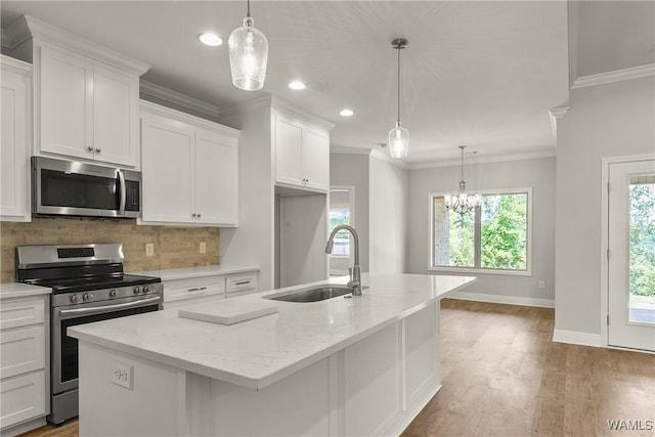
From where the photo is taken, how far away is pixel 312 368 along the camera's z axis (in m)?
1.63

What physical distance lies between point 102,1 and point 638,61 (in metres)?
4.41

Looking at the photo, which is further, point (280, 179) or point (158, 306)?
point (280, 179)

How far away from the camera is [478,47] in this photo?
9.61 feet

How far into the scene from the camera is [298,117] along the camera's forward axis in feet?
14.2

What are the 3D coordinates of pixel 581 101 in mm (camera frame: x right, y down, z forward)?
(2686, -1232, 4266)

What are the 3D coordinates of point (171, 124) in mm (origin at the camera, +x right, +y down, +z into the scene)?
(-1337, -806, 3459)

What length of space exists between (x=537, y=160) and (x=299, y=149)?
180 inches

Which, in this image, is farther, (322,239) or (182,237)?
(322,239)

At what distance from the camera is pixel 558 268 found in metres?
4.39

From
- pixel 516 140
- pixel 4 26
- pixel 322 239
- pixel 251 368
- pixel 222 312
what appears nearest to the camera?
pixel 251 368

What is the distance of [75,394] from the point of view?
8.45 feet

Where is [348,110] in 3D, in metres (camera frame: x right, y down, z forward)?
(0.23, -1.18, 4.39)

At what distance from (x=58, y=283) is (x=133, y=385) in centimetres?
169

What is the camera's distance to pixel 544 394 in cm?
302

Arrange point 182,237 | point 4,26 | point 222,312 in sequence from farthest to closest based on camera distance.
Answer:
1. point 182,237
2. point 4,26
3. point 222,312

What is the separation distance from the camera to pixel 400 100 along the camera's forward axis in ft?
13.4

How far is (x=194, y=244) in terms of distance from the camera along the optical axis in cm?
404

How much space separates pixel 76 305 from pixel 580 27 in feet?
13.4

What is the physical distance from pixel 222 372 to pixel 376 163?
5883mm

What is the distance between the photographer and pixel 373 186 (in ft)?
21.5

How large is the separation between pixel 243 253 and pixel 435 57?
2.51 meters

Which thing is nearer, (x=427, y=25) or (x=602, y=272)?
(x=427, y=25)
